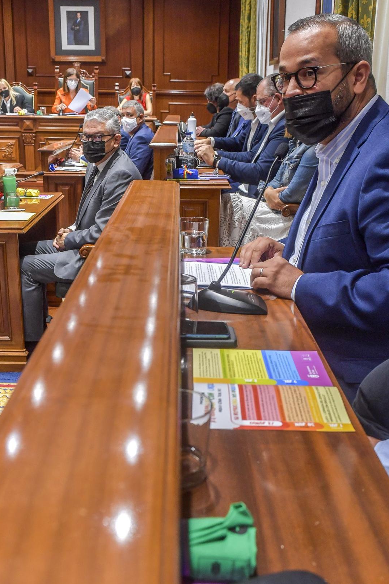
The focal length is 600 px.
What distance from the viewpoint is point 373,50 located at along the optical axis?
3468 mm

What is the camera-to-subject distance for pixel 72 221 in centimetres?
548

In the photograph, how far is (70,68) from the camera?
30.8 ft

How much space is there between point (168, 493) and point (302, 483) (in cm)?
49

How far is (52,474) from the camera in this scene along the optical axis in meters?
0.42

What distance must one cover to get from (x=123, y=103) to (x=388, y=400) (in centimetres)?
530

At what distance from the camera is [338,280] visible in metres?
1.53

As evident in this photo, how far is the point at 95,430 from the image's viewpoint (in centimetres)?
47

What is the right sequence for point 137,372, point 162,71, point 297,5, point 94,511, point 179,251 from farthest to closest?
point 162,71 > point 297,5 > point 179,251 > point 137,372 > point 94,511

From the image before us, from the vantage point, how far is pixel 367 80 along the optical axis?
170 centimetres

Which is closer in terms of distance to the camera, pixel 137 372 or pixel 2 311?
pixel 137 372

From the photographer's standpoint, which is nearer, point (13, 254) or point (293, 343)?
point (293, 343)

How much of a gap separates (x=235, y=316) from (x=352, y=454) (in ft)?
2.08

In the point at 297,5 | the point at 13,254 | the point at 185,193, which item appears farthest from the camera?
the point at 297,5

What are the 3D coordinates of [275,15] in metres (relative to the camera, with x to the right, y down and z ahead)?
(0.94, -3.21, 7.13)

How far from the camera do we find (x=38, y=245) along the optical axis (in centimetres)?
365

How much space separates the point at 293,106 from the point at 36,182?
4925 millimetres

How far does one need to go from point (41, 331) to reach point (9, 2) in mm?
8636

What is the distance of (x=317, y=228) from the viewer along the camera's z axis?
1698 millimetres

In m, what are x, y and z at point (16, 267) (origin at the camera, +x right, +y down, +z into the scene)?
(-0.96, -0.13, 3.21)

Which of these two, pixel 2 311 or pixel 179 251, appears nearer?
pixel 179 251

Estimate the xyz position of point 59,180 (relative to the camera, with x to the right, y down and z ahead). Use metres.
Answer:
(-1.20, -0.99, 5.34)

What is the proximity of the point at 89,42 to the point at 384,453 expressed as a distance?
10.4 m
